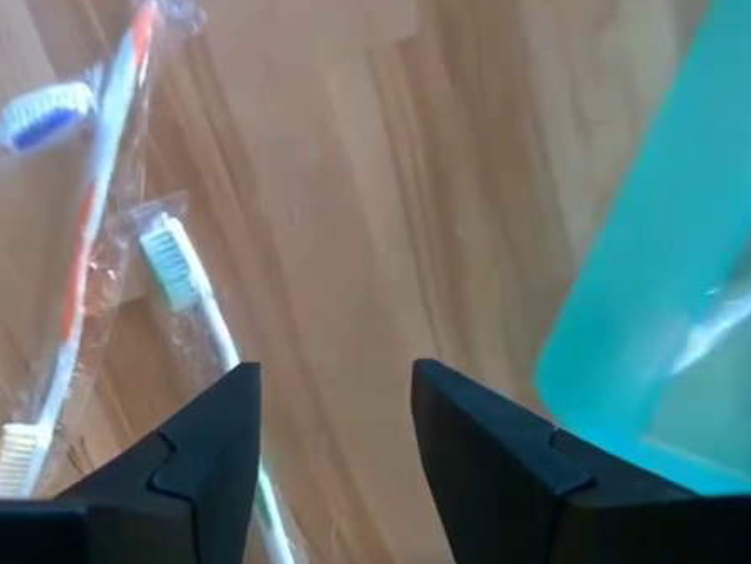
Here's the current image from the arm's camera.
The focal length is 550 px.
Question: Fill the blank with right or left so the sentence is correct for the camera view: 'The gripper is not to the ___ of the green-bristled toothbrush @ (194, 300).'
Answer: Left.

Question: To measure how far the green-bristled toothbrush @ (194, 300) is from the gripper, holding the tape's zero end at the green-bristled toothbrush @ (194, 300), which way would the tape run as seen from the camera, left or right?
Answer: Right.

